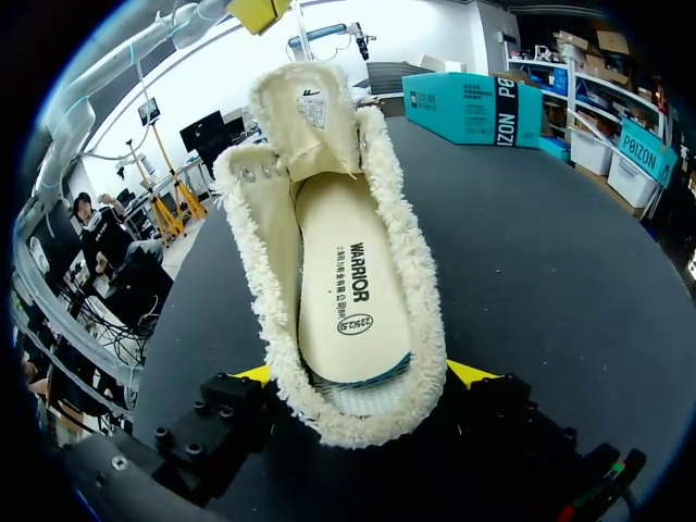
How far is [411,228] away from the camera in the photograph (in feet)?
0.280

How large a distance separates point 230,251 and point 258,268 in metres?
0.172

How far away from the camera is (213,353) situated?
5.18 inches

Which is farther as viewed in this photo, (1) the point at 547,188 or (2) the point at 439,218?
(1) the point at 547,188

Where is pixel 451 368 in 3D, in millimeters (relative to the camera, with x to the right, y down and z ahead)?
(38, 39, 88)

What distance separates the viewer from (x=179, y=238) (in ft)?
7.254

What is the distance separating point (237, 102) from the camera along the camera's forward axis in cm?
205.0

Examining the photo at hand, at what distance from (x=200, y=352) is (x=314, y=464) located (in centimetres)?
11.7

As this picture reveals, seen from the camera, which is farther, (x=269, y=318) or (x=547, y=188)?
(x=547, y=188)

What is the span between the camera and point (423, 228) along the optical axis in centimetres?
18.6

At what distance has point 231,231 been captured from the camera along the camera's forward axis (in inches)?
9.78

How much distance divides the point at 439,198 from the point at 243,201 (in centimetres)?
19.1

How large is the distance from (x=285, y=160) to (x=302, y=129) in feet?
0.078

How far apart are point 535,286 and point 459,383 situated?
0.336 feet

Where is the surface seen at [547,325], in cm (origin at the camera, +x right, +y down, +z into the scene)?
(11.5, 3.0, 10.7)

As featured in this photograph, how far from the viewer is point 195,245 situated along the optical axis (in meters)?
0.250

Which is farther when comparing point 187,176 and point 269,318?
point 187,176

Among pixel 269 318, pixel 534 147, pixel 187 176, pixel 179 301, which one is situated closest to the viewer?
pixel 269 318

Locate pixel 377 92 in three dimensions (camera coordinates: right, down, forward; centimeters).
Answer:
(18.0, -223.9, 211.3)

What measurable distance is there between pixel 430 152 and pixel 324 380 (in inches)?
14.33

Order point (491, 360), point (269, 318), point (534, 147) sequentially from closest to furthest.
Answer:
point (269, 318) → point (491, 360) → point (534, 147)

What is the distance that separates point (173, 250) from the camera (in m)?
2.031

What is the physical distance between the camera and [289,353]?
0.072m
